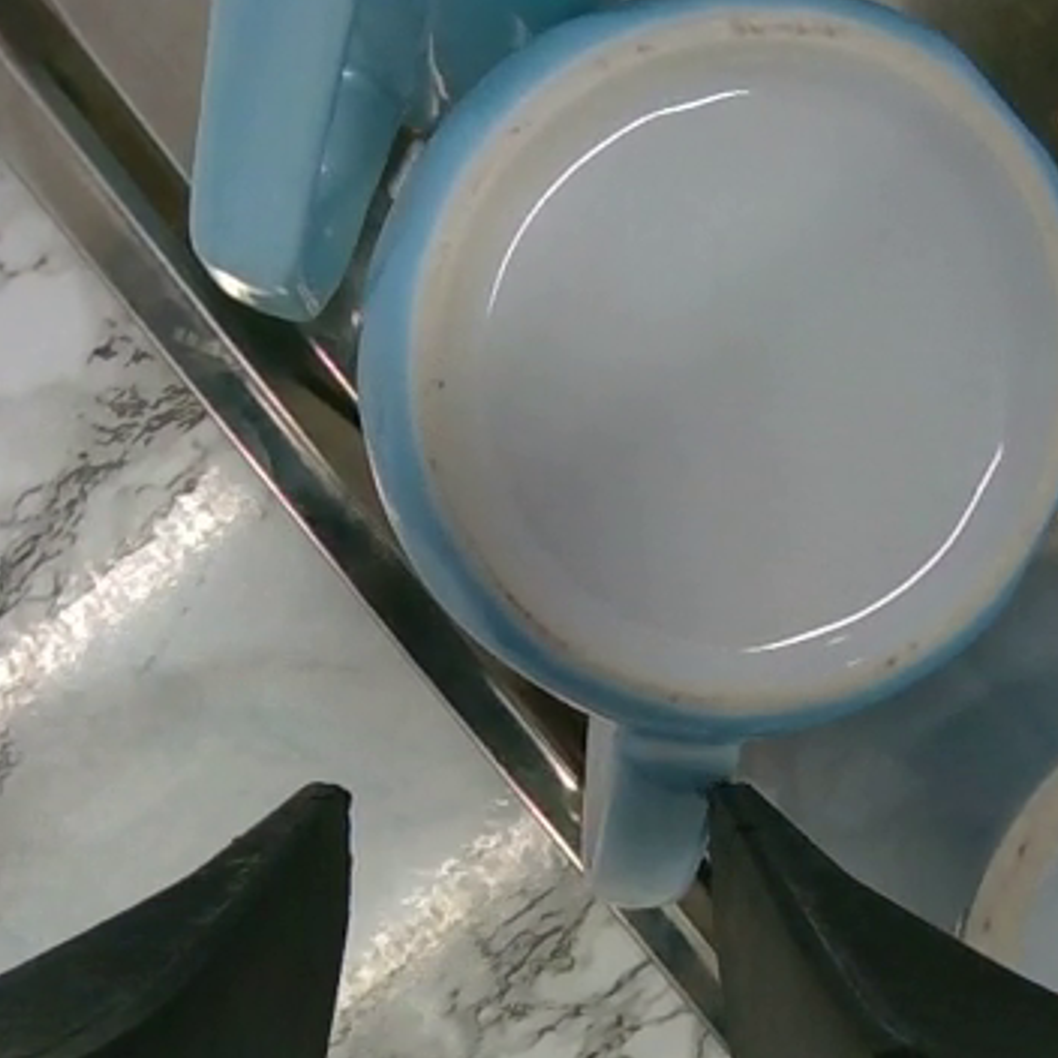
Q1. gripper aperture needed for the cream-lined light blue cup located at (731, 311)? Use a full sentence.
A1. The estimated width of the cream-lined light blue cup located at (731, 311) is 7.7 cm.

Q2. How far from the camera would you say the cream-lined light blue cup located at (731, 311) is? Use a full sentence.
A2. The camera sees the cream-lined light blue cup located at (731, 311) at a depth of 12.0 cm.

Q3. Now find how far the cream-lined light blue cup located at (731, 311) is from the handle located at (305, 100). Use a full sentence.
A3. The estimated distance from the cream-lined light blue cup located at (731, 311) to the handle located at (305, 100) is 5.6 cm.

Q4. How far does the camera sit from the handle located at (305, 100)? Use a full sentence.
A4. Relative to the camera, the handle located at (305, 100) sits at a depth of 13.3 cm.

